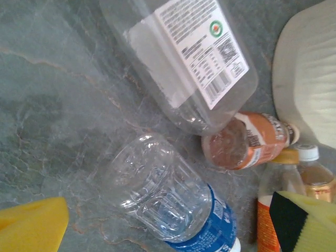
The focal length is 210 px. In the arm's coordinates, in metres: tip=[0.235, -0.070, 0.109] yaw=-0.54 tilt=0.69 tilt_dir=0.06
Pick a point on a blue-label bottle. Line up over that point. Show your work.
Blue-label bottle: pixel (178, 204)
Where the gripper would land: (103, 159)
Offset right in the picture: about 0.045 m
Offset up in the picture: about -0.035 m
Picture right, in the arm's axes = (cos(yaw), sin(yaw)) = (cos(-0.54), sin(-0.54)) = (0.858, -0.514)
Picture up, in the arm's axes = (-sin(yaw), cos(yaw)) = (0.514, 0.858)
Move = offset right * picture right + offset up * picture up = 0.045 * (0.858, -0.514) + (-0.035) * (0.514, 0.858) = (0.021, -0.053) m
Target = tip + move = (0.235, -0.070) + (0.021, -0.053) = (0.256, -0.123) m
Distance to move = sqrt(0.021^2 + (-0.053)^2) = 0.057 m
Lined up to begin with (within 0.02 m)? 0.057 >= 0.02, so no
